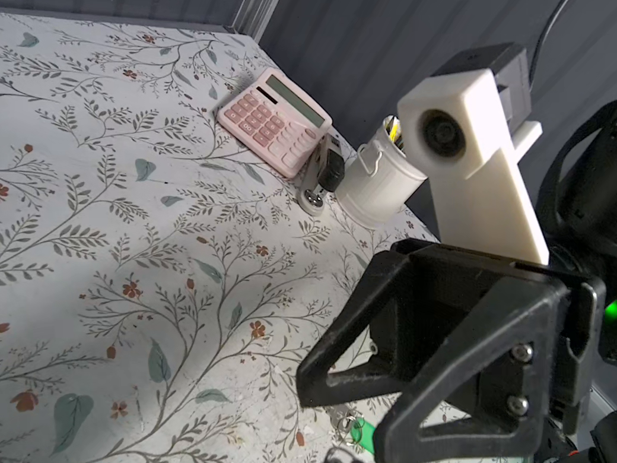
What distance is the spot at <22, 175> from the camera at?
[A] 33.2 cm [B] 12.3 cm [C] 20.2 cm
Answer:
A
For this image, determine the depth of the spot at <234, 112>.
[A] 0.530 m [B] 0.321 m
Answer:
A
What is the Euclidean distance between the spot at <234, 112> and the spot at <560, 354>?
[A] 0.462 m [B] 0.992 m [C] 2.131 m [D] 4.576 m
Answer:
A
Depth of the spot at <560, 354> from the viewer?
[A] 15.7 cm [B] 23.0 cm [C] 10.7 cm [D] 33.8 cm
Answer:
A
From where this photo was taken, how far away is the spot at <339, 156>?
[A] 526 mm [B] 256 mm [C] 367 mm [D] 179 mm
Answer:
A
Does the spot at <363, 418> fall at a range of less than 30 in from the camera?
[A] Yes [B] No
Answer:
A
